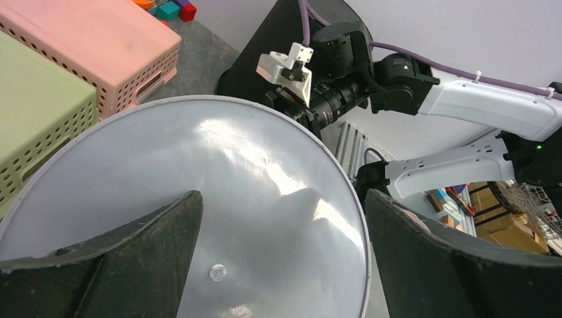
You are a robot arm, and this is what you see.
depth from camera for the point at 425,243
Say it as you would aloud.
Eight centimetres.
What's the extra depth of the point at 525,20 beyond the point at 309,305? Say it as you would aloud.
Forty-four centimetres.
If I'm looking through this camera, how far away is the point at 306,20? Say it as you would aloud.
Thirty-seven centimetres.
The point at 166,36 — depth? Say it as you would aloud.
Fifty-two centimetres.
